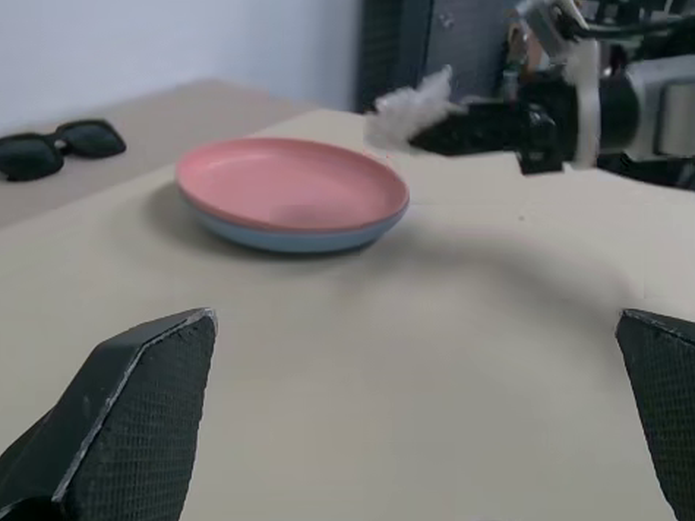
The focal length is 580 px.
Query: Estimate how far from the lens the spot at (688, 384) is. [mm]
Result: Approx. 78 millimetres
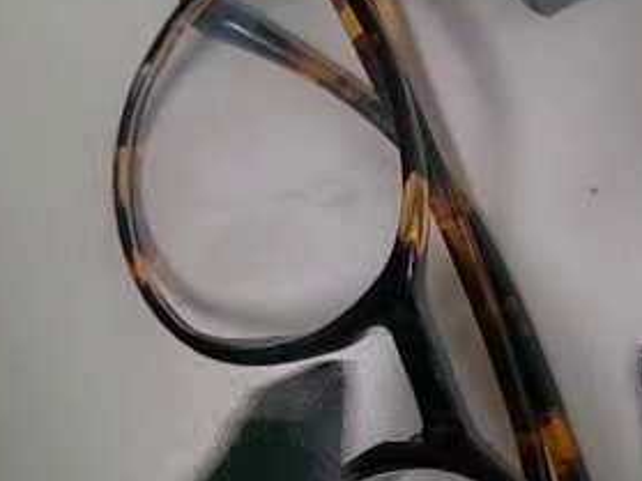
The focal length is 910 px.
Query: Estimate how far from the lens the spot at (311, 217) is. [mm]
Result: Approx. 130 millimetres
